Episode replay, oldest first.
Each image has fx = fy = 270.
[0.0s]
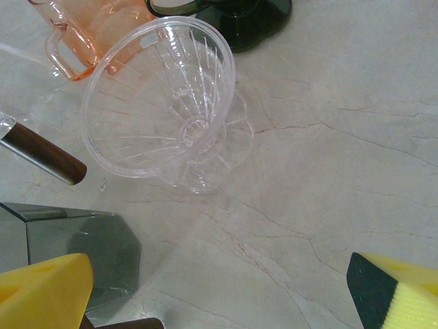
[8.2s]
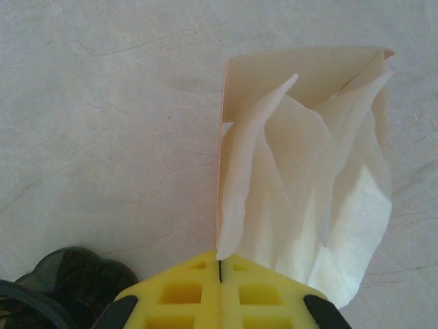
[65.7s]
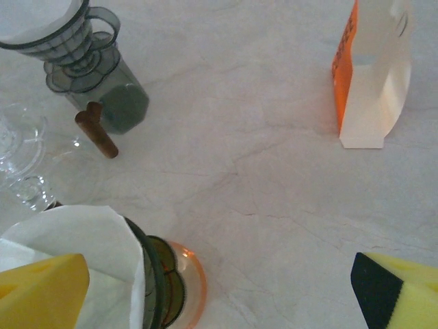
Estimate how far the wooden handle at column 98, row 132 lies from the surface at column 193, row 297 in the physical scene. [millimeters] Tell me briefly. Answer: It's about 217 millimeters.
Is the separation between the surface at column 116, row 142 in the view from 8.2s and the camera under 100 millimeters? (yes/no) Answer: no
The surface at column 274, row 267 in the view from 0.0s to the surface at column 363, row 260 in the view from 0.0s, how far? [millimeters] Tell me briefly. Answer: Around 112 millimeters.
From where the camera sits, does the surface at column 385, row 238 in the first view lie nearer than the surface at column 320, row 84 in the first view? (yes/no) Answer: yes
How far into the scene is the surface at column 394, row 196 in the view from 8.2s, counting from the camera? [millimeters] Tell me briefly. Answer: Roughly 185 millimeters from the viewpoint.
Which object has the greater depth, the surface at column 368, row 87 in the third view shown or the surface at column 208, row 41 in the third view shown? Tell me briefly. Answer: The surface at column 208, row 41 in the third view shown.
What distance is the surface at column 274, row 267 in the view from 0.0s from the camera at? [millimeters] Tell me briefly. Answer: I'd estimate 188 millimeters.
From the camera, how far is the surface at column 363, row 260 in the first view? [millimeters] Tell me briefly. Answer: That's 84 millimeters.
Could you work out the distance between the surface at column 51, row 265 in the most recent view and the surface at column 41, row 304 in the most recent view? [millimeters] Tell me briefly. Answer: 12 millimeters
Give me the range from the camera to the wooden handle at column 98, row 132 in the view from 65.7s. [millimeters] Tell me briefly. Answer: It's 315 millimeters away.
